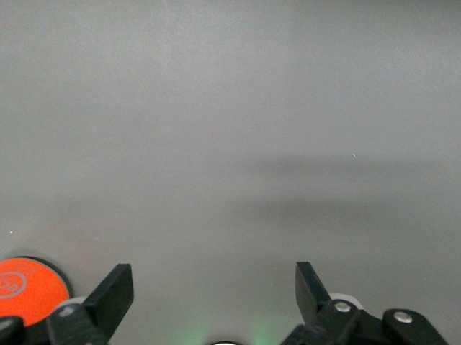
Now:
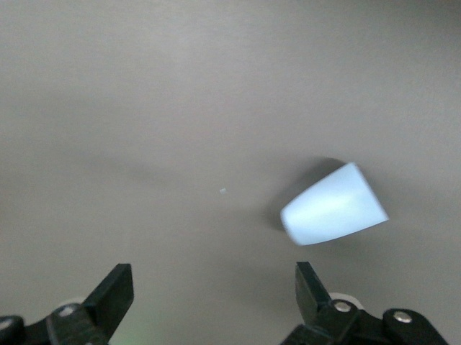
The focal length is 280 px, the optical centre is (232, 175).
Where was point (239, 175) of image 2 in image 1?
[366, 141]
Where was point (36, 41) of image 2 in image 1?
[196, 73]
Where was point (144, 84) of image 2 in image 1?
[286, 88]
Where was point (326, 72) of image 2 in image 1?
[423, 50]
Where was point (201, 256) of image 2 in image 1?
[342, 213]
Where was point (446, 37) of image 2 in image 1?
out of view
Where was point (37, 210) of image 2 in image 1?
[200, 210]
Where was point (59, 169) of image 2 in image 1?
[218, 171]
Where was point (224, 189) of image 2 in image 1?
[356, 154]
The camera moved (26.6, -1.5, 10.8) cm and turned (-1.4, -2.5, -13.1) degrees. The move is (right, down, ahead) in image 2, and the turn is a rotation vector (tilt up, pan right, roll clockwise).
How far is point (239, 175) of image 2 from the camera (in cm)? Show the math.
Same point in image 1: (366, 141)
Lens distortion: small
Corrected for the turn = (366, 141) rotated by (1.4, 2.5, 13.1) degrees = (387, 167)
Disparity in x = 387 - 239 = 148 px
Pixels from centre = 387 - 232 = 155 px
Depth = (focal length * move right - pixels from centre * move ahead) / disparity = (280 * 26.6 - 155 * 10.8) / 148 = (7448 - 1674) / 148 = 5774 / 148 = 39.0 cm
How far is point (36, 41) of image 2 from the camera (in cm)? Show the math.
Same point in image 1: (196, 73)
Lens distortion: small
Corrected for the turn = (196, 73) rotated by (1.4, 2.5, 13.1) degrees = (233, 61)
Disparity in x = 233 - 36 = 197 px
Pixels from centre = 233 - 232 = 1 px
Depth = (focal length * move right - pixels from centre * move ahead) / disparity = (280 * 26.6 - 1 * 10.8) / 197 = (7448 - 10.8) / 197 = 7437.2 / 197 = 37.8 cm
